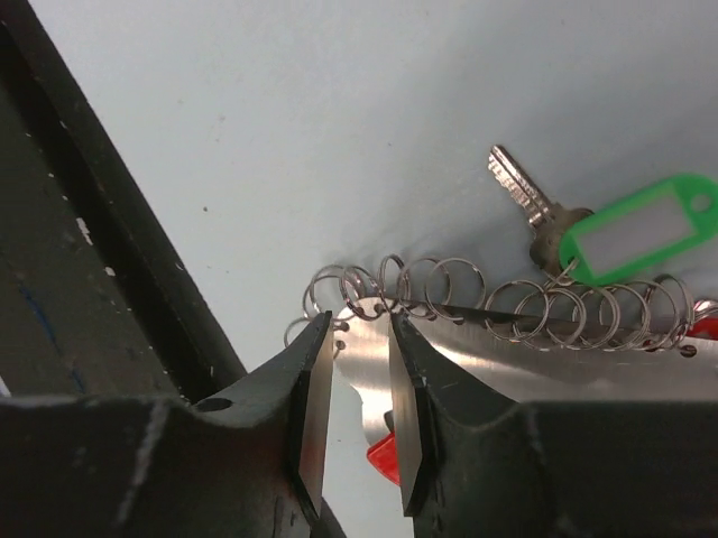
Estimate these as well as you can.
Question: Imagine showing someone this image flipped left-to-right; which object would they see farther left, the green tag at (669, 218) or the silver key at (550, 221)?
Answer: the green tag

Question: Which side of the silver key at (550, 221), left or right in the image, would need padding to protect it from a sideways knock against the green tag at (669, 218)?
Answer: right

